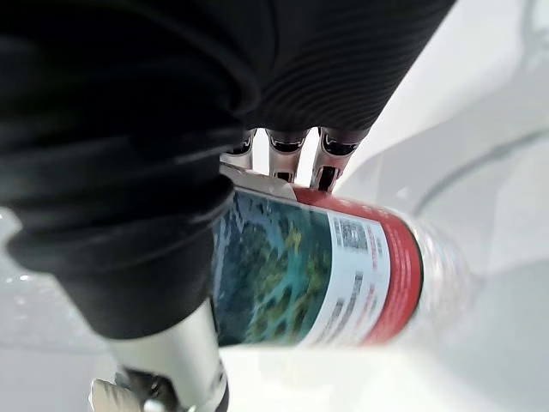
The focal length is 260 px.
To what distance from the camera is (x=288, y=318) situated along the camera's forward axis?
93mm

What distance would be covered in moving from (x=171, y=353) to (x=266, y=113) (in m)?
0.069

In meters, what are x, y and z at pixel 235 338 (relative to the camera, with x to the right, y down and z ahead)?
(-0.011, 0.041, 0.088)

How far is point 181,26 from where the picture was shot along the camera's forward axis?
0.126ft

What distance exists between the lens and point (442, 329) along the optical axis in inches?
6.02

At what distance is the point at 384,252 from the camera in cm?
10.9

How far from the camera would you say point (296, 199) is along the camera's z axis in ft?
0.336

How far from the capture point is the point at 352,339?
111 millimetres

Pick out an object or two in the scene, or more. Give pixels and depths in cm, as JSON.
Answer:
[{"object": "labelled bottle", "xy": [316, 270], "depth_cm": 9.4}]

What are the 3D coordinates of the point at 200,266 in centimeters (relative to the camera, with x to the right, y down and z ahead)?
(-1.7, 1.2, 6.4)

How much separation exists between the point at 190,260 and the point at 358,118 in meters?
0.063

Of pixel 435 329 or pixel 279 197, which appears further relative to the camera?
pixel 435 329

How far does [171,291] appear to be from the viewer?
60 mm

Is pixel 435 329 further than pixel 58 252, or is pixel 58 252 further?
pixel 435 329

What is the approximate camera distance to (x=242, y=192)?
0.302ft

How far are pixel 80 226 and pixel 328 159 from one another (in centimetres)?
9.6

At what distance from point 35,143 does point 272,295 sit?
73mm

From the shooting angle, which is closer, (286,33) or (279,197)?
(286,33)
